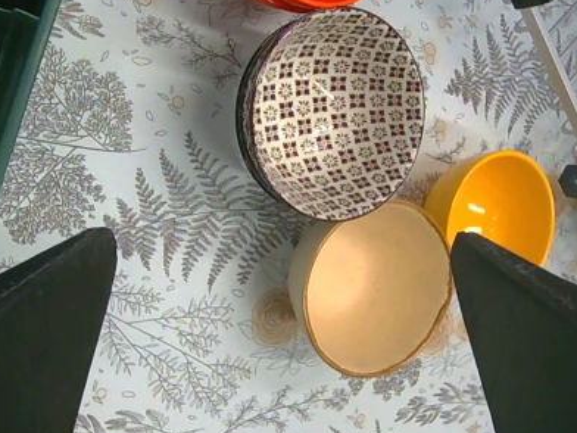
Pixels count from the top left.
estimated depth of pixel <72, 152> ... 0.319 metres
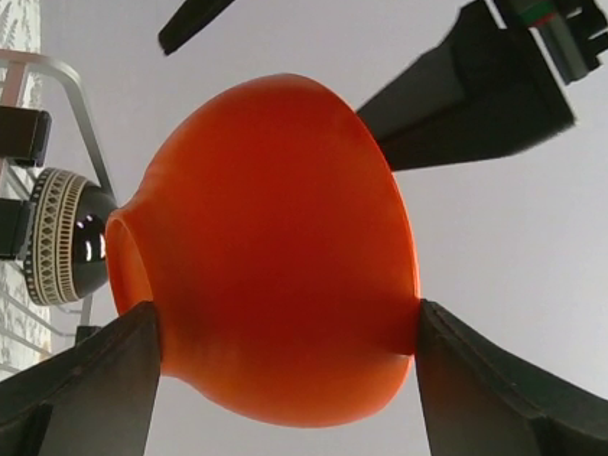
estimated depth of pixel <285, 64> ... 0.619 metres
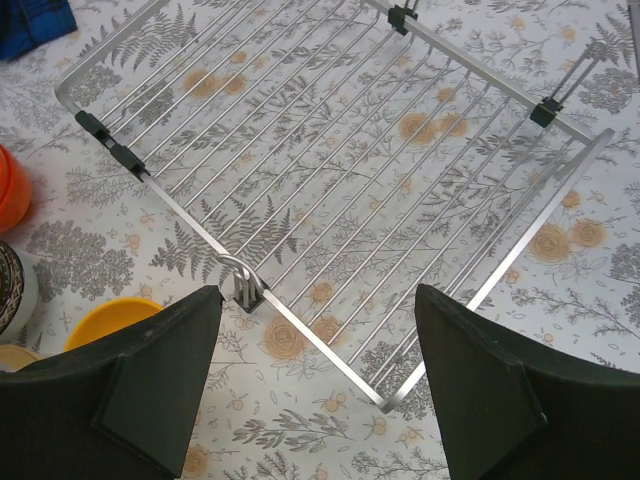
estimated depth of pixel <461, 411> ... 0.102 metres
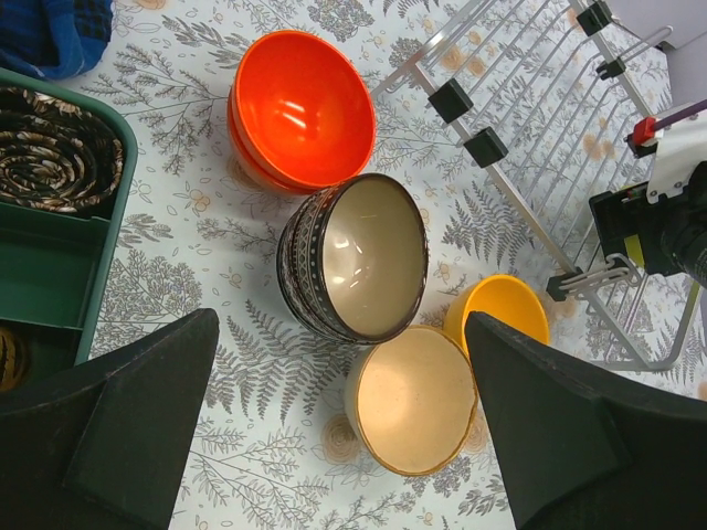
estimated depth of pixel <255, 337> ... 0.340 metres
